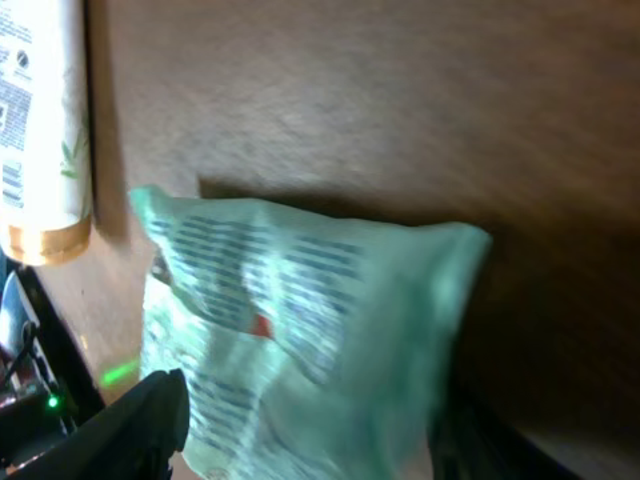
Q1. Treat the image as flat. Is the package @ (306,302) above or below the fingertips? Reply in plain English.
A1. The package @ (306,302) appears above the fingertips in the image.

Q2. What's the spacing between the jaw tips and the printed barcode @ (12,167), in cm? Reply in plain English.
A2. 19.5 centimeters away.

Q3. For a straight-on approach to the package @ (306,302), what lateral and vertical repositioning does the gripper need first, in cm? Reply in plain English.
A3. Move 0.2 centimeters right and 2.6 centimeters up to align with the package @ (306,302).

